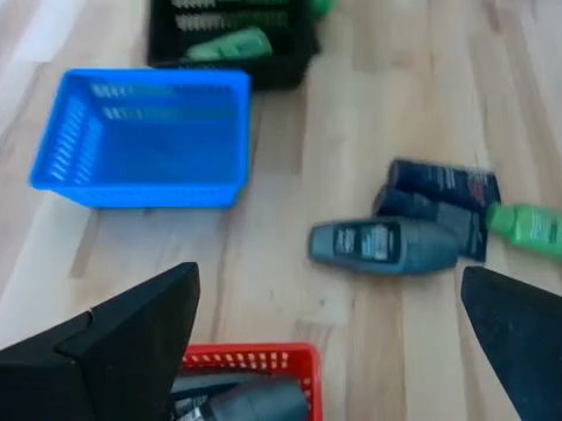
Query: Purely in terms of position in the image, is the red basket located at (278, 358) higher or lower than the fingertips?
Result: lower
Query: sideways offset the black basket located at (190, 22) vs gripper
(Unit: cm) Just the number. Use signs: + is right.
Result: -12.6
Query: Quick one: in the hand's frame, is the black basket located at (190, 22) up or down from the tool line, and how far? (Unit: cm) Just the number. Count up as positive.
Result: 11.0
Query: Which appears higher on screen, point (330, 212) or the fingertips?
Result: point (330, 212)
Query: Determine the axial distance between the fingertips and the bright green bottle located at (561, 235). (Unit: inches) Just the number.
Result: 7.5
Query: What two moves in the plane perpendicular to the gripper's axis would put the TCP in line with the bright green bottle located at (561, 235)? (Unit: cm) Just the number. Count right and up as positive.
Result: 20.6, -6.7
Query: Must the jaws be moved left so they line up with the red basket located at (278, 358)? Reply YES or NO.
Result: YES
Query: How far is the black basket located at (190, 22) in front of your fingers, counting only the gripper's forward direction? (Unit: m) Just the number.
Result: 0.347
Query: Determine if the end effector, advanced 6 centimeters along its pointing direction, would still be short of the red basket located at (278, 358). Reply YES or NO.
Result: YES
